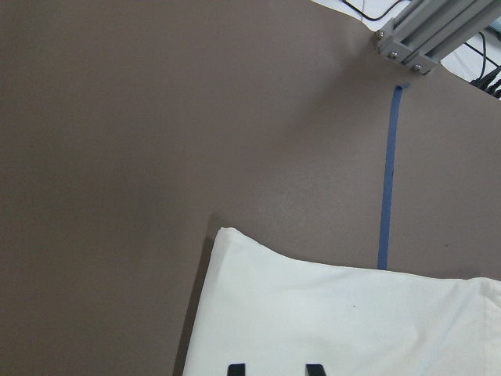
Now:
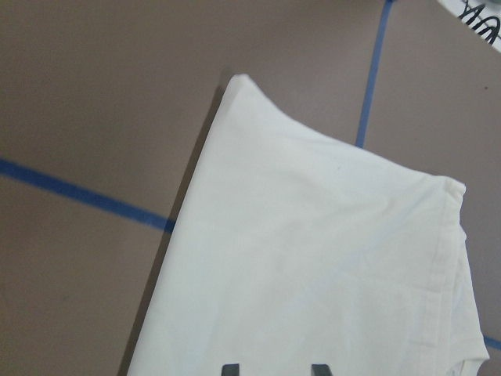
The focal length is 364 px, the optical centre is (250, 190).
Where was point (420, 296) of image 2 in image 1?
out of view
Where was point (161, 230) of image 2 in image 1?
out of view
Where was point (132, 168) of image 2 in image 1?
out of view
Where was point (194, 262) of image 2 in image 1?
out of view
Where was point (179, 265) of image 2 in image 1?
out of view
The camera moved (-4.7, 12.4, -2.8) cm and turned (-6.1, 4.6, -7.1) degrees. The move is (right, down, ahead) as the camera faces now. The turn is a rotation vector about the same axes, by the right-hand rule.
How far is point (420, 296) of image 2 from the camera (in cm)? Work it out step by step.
Same point in image 1: out of view, so can't triangulate
Estimated depth ~ 37.1 cm
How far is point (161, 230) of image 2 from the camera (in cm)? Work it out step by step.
Same point in image 1: out of view, so can't triangulate
Estimated depth ~ 27.1 cm
